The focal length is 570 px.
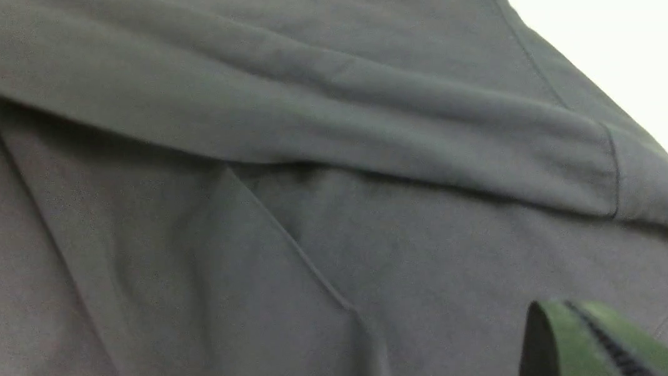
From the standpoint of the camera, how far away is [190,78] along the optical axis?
319 millimetres

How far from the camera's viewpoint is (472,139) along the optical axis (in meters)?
0.339

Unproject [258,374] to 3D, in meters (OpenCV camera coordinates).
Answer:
(-0.037, 0.092, 0.283)

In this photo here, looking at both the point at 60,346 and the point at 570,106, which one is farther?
the point at 570,106

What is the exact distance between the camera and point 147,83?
0.313 metres

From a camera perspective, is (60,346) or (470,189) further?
(470,189)

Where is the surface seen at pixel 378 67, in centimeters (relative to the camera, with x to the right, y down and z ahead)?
(2.7, -7.2, 34.0)

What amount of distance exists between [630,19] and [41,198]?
379 mm

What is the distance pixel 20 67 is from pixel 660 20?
39.8cm

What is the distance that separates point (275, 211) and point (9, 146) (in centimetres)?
13.7

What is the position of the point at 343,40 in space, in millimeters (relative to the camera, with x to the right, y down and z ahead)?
(6, -88, 340)

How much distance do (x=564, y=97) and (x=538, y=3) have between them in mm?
68

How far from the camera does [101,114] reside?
30.5 cm

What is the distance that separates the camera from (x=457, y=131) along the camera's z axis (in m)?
0.339

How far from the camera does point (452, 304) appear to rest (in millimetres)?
311

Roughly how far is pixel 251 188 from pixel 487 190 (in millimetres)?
138

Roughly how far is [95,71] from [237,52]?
0.247 feet

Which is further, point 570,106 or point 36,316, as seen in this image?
point 570,106

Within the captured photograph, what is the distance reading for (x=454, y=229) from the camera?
323mm

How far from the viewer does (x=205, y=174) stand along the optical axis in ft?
1.014

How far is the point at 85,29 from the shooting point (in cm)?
31.1
